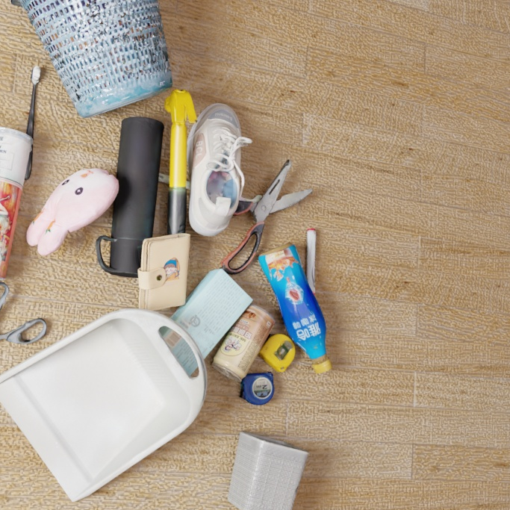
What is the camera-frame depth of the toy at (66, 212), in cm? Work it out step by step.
Edges: (27, 242), (113, 174)
Actual size parallel to the image plane ~ 16.2 cm
Apparent size = sqrt((113 - 27)**2 + (242 - 174)**2) = 110 px
Focal length ~ 690 px
Depth = focal length * actual size / apparent size = 690 * 16.2 / 110 = 101.6 cm
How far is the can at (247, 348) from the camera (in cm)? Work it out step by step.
Edges: (263, 308), (224, 375)
Actual size parallel to the image plane ~ 12.4 cm
Apparent size = sqrt((263 - 224)**2 + (375 - 308)**2) = 78 px
Depth = focal length * actual size / apparent size = 690 * 12.4 / 78 = 109.7 cm
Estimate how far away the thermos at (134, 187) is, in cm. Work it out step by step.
Edges: (150, 118), (116, 275)
Actual size parallel to the image plane ~ 24.8 cm
Apparent size = sqrt((150 - 116)**2 + (275 - 118)**2) = 161 px
Depth = focal length * actual size / apparent size = 690 * 24.8 / 161 = 106.3 cm
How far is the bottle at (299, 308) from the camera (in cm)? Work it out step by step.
Edges: (275, 249), (325, 372)
Actual size parallel to the image plane ~ 21.8 cm
Apparent size = sqrt((325 - 275)**2 + (372 - 249)**2) = 133 px
Depth = focal length * actual size / apparent size = 690 * 21.8 / 133 = 113.1 cm
